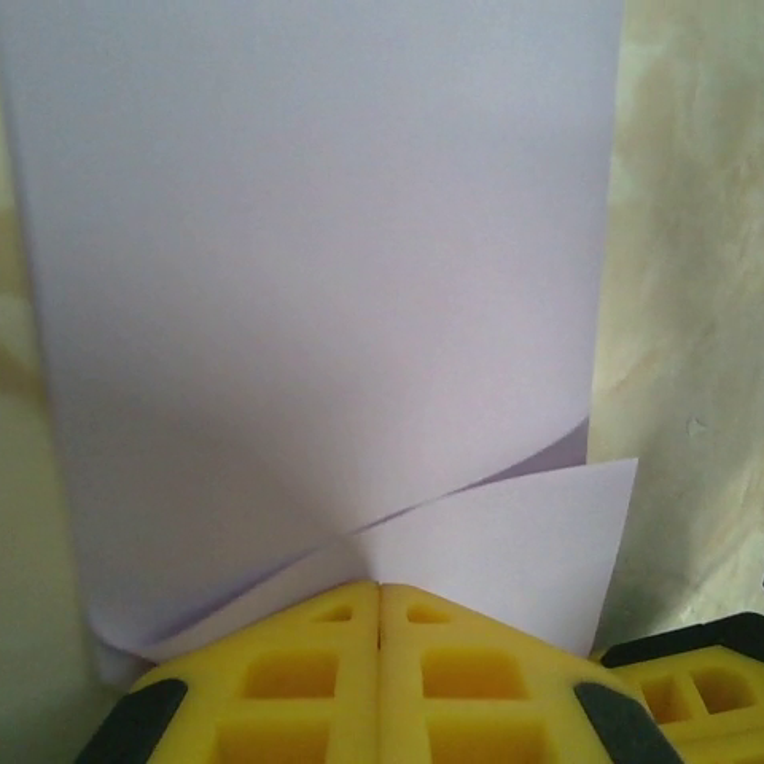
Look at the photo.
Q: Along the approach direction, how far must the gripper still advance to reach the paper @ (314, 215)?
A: 0.7 cm
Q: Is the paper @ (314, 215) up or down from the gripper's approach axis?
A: up
